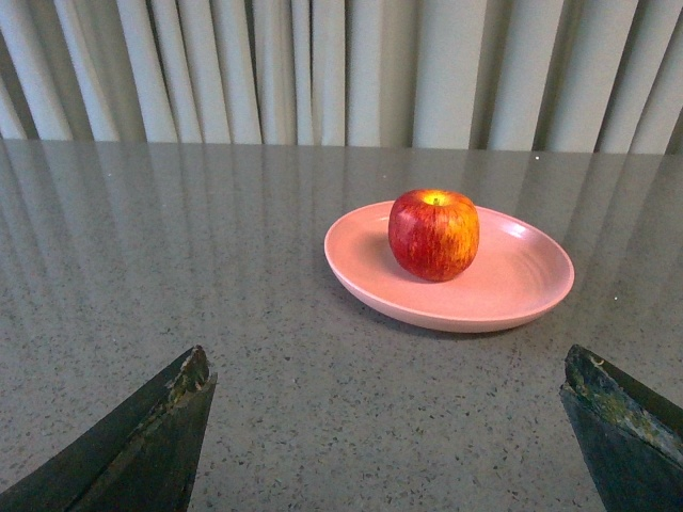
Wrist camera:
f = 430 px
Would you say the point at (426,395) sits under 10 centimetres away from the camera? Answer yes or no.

No.

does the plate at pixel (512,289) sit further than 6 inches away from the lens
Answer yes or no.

Yes.

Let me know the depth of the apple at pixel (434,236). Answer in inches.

12.2

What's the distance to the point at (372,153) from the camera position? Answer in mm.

688

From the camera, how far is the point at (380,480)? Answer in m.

0.198

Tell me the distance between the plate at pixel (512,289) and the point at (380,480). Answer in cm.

19.4

